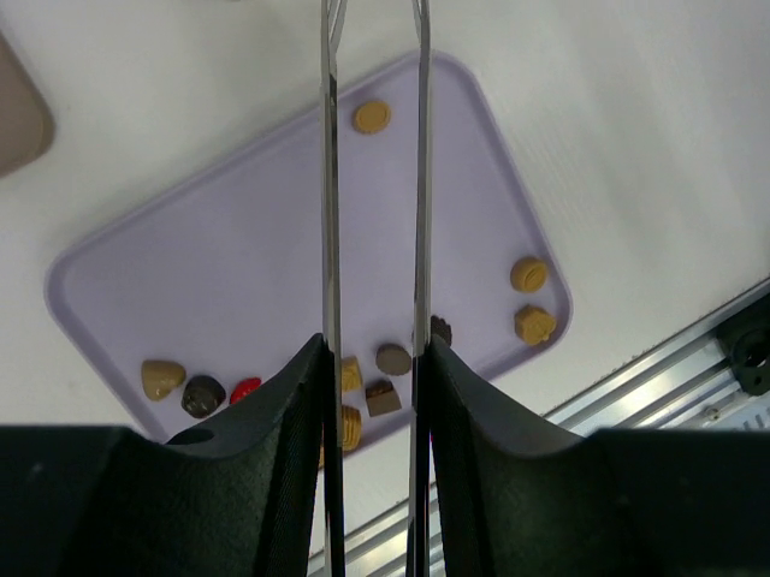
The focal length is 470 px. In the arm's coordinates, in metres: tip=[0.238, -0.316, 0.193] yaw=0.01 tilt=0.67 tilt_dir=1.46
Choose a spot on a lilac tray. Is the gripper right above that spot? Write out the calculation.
Lilac tray: pixel (205, 279)
Where the gripper would land: (353, 264)
Error right in the image ≈ -0.098 m
Error up in the image ≈ -0.008 m
Image right, in the arm's axes = (cos(yaw), sin(yaw)) = (cos(0.01), sin(0.01)) = (1.000, 0.010)
Image up, in the arm's axes = (-sin(yaw), cos(yaw)) = (-0.010, 1.000)
Move = error right · image right + error up · image up = -0.098 · (1.000, 0.010) + (-0.008) · (-0.010, 1.000) = (-0.098, -0.009) m
Target = tip + move = (0.238, -0.316) + (-0.098, -0.009) = (0.140, -0.325) m
Distance to move = √((-0.098)² + (-0.009)²) = 0.098 m
Lined up (within 0.02 m)? 0.098 ≥ 0.02, so no
